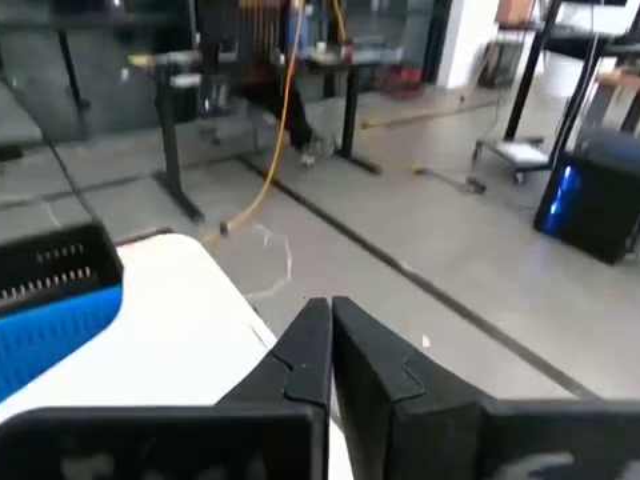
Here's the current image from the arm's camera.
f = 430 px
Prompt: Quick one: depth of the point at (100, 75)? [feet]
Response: 11.0

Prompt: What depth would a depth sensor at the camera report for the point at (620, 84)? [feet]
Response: 7.8

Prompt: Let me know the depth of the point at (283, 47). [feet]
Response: 7.5

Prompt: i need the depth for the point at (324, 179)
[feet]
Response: 9.9

